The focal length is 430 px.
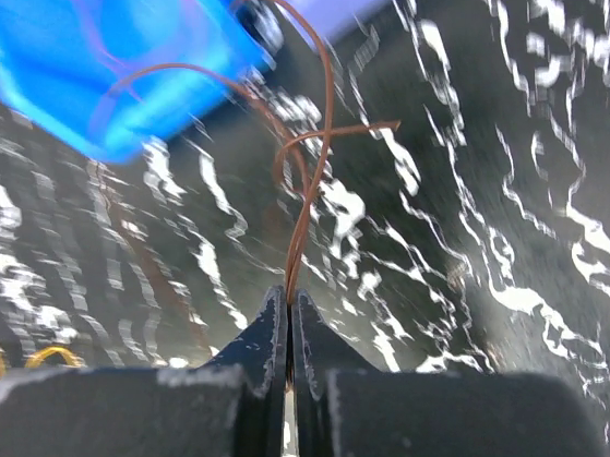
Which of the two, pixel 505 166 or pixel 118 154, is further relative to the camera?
pixel 118 154

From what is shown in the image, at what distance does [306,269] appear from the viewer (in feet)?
1.109

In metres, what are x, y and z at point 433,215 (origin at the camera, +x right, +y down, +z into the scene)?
(0.092, -0.009, 0.308)

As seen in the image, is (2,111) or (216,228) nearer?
(216,228)

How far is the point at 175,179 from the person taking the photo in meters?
0.367

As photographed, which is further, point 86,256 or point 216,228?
point 86,256

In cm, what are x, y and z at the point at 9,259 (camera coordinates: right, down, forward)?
(-30.5, 3.1, 42.8)

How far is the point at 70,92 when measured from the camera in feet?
1.041

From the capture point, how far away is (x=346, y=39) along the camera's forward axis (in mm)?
320

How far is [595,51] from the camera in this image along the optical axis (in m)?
0.276

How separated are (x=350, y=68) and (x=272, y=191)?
0.110 m

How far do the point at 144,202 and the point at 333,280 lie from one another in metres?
0.183

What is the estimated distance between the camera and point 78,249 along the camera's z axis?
15.82 inches

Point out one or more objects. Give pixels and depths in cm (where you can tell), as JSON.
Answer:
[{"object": "blue bin", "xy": [72, 73], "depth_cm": 33.0}, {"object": "thin brown cable", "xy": [312, 160]}]

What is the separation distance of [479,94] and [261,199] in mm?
176

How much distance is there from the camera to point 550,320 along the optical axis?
0.952 ft

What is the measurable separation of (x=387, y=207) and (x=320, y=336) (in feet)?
0.752

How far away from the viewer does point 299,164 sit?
335 millimetres
